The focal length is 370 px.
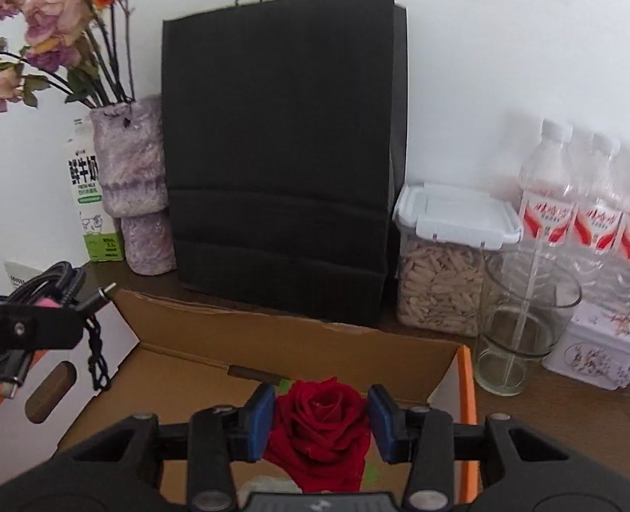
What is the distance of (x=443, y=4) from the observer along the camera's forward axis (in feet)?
1.03

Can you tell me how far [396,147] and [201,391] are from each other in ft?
0.92

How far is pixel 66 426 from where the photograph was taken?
238mm

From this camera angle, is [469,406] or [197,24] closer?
[469,406]

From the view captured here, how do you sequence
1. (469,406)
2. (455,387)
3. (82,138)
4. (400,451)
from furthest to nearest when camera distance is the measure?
(82,138), (455,387), (469,406), (400,451)

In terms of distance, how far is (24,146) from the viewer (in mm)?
646

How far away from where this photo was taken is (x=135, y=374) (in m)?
0.31

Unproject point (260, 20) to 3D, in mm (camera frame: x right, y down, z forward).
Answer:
(-51, -224, 293)

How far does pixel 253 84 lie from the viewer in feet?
1.05

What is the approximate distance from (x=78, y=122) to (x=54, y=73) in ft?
0.32

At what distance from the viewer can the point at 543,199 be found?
31.3 cm

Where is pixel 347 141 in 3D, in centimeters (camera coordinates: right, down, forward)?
(2.7, -10.0, 30.6)

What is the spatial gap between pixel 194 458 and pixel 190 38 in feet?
1.27

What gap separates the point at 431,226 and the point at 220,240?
22.9 cm

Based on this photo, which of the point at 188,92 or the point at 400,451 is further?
the point at 188,92

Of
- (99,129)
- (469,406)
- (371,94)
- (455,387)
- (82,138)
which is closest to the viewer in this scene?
(469,406)

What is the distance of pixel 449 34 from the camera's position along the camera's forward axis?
0.33 metres

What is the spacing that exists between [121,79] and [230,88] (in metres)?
0.17

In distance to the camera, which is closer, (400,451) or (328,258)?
(400,451)

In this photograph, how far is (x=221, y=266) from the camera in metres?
0.42

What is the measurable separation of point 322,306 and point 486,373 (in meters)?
0.18

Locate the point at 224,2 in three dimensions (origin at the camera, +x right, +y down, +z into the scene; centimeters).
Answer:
(-11.5, -33.3, 38.3)

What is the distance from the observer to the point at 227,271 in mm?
420
